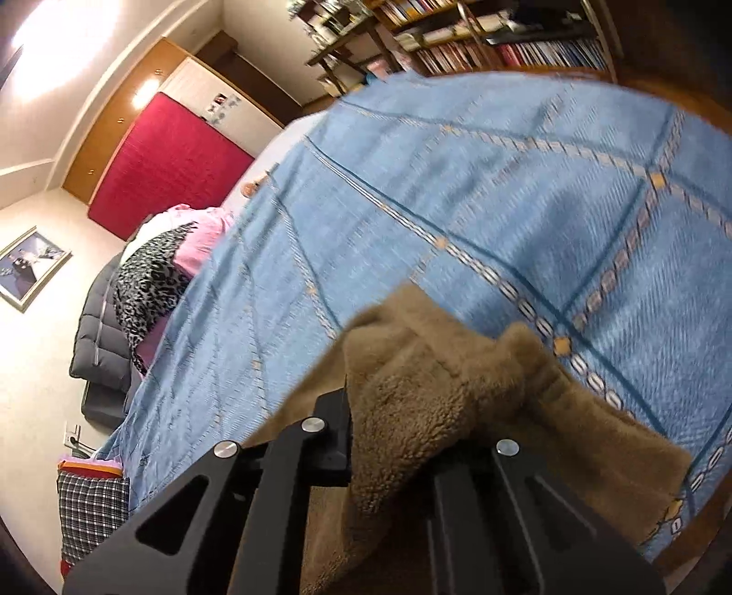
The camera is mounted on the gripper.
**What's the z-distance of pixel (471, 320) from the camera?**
0.165 m

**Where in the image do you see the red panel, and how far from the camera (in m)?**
(165, 160), 2.433 m

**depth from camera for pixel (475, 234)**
0.197 m

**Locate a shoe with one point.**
not visible

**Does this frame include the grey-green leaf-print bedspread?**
no

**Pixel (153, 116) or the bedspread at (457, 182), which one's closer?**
the bedspread at (457, 182)

